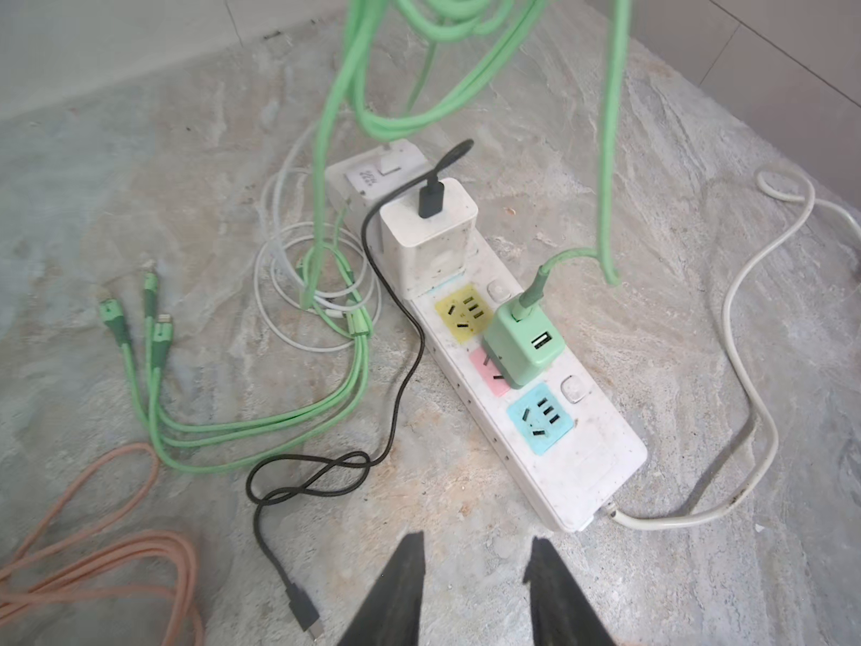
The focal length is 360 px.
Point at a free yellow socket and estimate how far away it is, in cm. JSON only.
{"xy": [466, 313], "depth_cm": 25.5}
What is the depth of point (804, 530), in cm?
26.6
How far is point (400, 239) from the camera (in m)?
0.205
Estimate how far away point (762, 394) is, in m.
0.305
